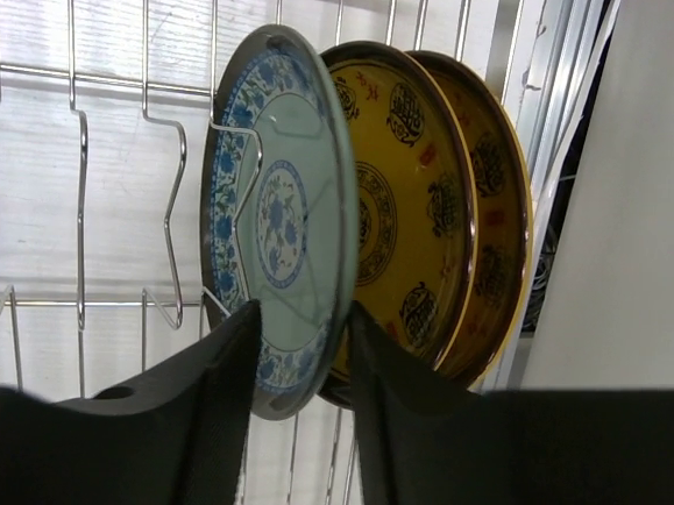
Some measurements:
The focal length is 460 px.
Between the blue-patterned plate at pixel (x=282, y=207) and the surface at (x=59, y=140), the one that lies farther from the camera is the surface at (x=59, y=140).
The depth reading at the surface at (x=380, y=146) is 18.7 cm.
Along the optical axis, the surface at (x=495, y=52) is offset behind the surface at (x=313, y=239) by 12.3 cm.
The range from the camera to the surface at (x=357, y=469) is 9.2 cm.
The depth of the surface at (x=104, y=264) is 24.7 cm.
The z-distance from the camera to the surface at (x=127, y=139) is 23.4 cm.
